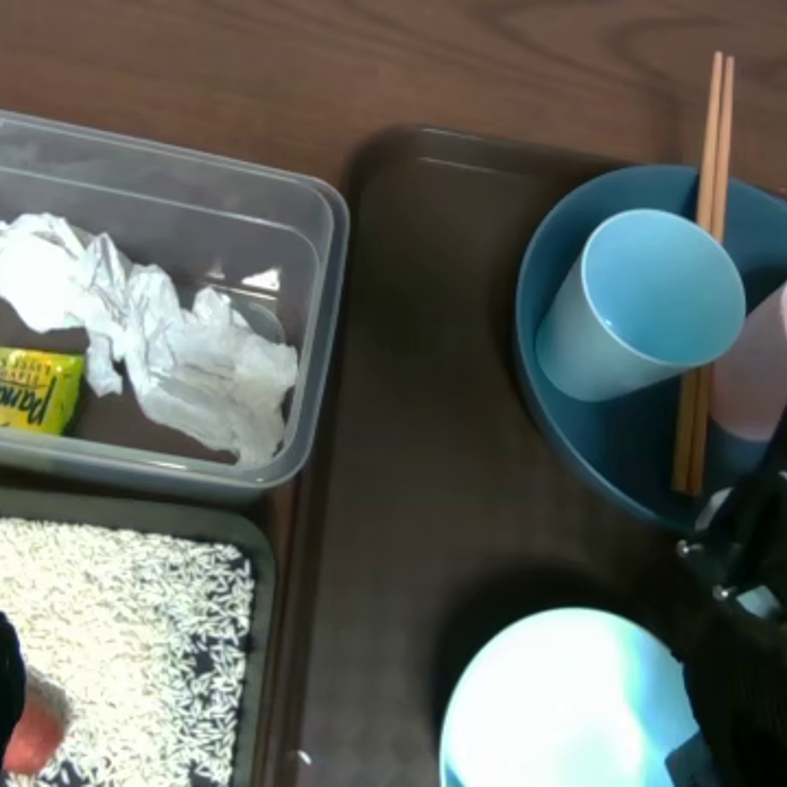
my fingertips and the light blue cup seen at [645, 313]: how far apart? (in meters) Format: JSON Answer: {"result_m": 0.311}
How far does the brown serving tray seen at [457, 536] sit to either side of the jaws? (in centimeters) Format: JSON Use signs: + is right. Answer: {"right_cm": 5.4}
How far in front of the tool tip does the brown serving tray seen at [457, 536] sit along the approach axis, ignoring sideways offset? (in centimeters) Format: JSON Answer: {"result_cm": 21.3}
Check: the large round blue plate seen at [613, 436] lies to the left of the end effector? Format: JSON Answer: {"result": false}
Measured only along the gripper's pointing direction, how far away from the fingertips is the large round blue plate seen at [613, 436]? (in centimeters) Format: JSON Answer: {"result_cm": 25.6}
